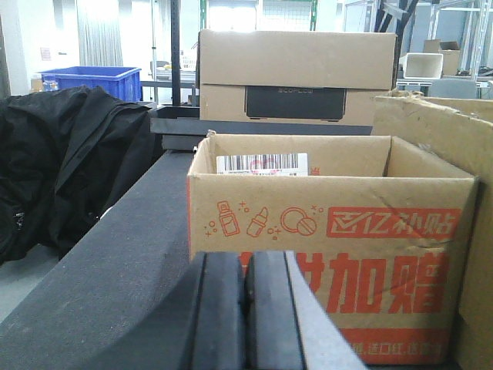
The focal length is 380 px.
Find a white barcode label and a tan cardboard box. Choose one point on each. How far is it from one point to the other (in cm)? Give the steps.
White barcode label: pixel (293, 163), depth ≈ 39.5 cm
Tan cardboard box: pixel (375, 225), depth ≈ 26.6 cm
Gap in the image plane ≈ 5.8 cm
Depth gap = 39.5 − 26.6 = 12.9 cm
Total distance = √(gap in the image plane² + depth gap²) = √(5.8² + 12.9²) = 14.1 cm
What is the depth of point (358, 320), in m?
0.29
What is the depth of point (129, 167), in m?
1.09
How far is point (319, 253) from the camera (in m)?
0.27
